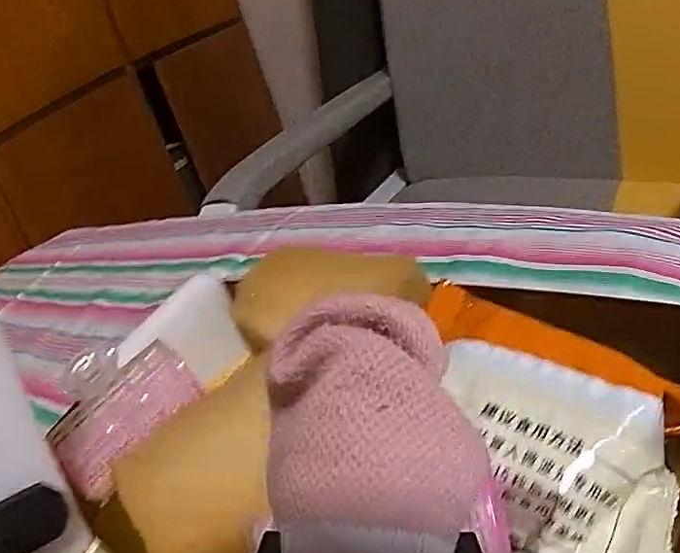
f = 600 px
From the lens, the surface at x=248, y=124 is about 1.439m away.
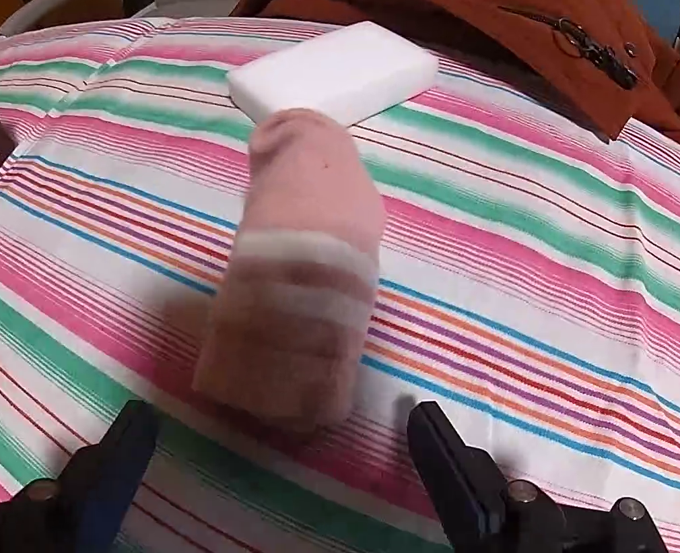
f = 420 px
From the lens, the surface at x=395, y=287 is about 0.152m away.
